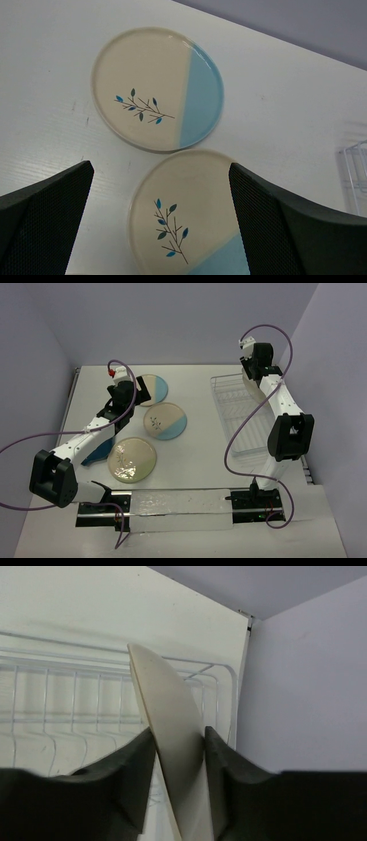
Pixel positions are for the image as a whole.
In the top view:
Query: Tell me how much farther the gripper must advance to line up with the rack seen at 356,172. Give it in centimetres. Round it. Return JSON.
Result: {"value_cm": 15}
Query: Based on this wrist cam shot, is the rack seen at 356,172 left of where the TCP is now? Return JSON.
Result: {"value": false}
